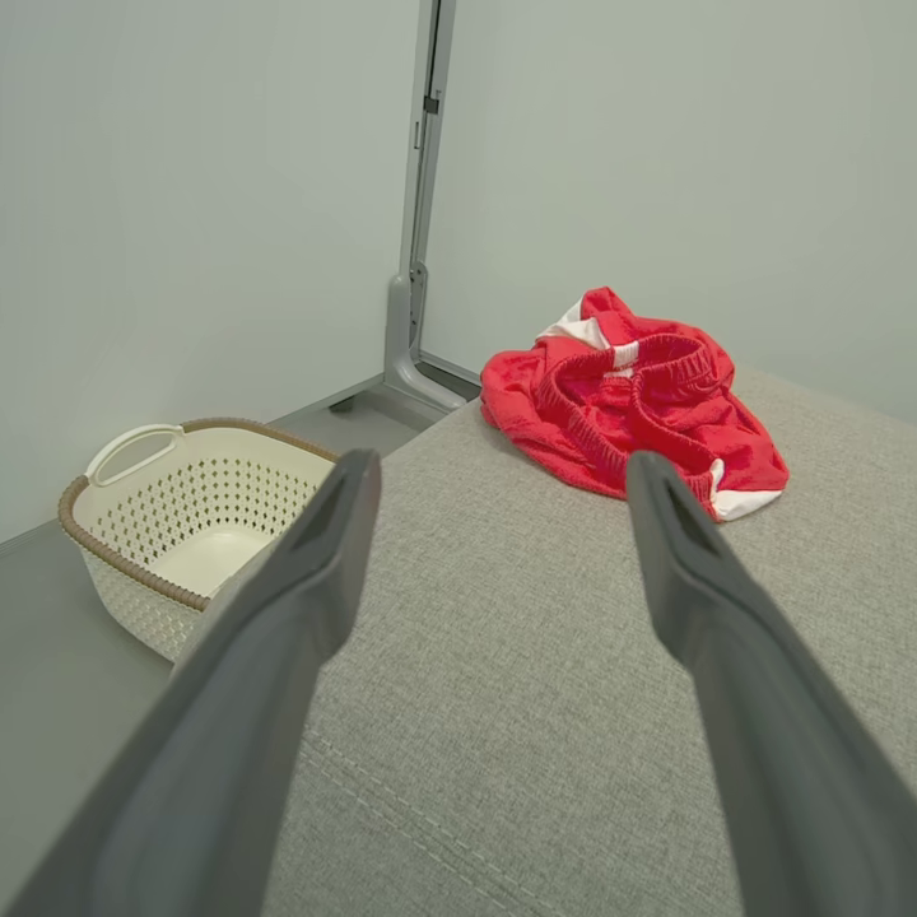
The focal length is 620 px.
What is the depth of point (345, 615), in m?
0.085
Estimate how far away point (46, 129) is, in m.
0.505
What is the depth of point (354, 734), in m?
0.233
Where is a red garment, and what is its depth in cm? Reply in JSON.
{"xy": [617, 383], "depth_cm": 40.1}
